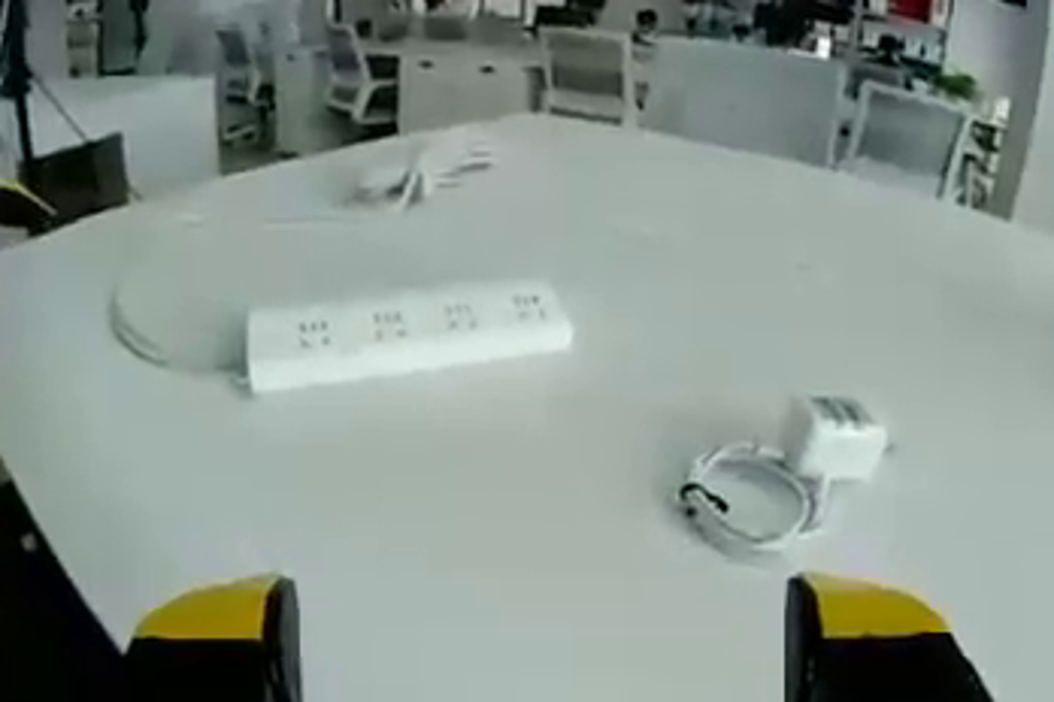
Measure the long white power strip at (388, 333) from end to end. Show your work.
Real span ~ 19.8 cm
Edges: (246, 353), (564, 309)
Span in pixels = sqrt((564 - 246)**2 + (353 - 309)**2) = 321 px
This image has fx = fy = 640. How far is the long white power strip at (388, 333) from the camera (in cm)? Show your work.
Distance = focal length * real span / span in pixels = 640 * 19.8 / 321 = 39.5 cm
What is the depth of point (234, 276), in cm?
49.4
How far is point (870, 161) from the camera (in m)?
2.10
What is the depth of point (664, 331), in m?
0.45
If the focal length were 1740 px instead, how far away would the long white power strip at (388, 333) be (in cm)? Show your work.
Distance = focal length * real span / span in pixels = 1740 * 19.8 / 321 = 107.3 cm
